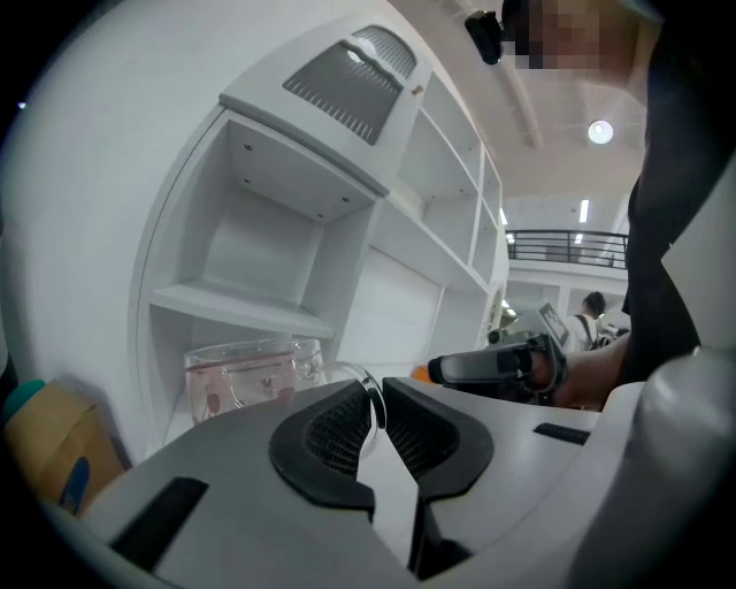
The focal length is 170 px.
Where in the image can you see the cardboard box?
(47, 444)

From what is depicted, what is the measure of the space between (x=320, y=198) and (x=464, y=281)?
0.602 metres

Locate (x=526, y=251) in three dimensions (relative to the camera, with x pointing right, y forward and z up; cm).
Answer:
(349.1, 313.5, 97.6)

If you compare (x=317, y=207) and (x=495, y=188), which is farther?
(x=495, y=188)

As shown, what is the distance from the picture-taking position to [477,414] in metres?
0.054

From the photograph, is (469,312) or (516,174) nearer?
(469,312)

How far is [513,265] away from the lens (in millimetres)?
3139

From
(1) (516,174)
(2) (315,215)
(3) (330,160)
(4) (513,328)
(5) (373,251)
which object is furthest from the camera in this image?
(1) (516,174)

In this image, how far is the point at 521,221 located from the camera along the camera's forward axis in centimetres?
321.2

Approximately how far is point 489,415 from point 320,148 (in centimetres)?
31.8

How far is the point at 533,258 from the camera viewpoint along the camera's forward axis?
3006 mm

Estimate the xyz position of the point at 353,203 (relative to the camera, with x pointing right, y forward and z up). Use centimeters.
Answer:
(-3.5, 30.3, 17.1)

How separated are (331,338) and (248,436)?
8.95 inches

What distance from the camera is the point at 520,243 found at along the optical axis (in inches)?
127.65

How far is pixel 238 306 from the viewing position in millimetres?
213

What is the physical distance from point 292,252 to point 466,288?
2.376ft

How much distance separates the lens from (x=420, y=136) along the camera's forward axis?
39.5cm

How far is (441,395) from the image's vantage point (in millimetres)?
77
